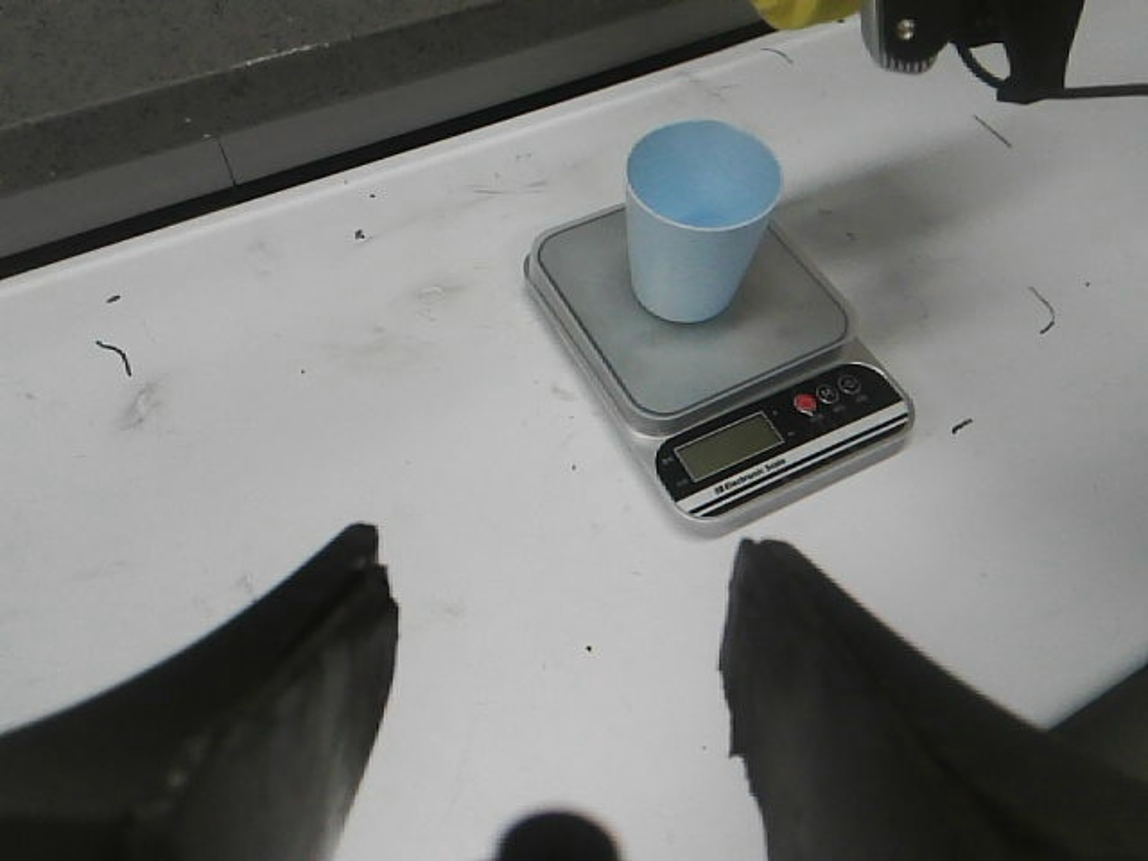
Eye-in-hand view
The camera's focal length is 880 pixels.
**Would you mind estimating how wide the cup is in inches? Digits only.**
2.7

